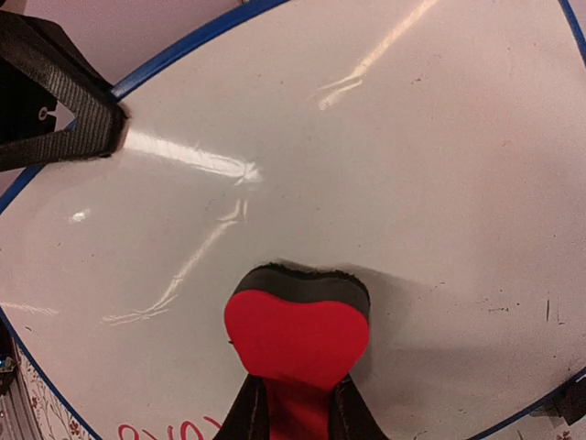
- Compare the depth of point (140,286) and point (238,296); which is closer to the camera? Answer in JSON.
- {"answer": "point (238,296)"}
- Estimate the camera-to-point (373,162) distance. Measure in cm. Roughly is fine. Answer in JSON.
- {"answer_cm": 9}
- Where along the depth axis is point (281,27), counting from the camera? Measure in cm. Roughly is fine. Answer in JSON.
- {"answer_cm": 8}
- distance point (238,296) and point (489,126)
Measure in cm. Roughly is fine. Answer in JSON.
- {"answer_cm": 9}
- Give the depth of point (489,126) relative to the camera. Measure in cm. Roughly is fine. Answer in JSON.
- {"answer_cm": 8}
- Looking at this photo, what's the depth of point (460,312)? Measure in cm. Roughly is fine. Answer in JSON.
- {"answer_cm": 10}
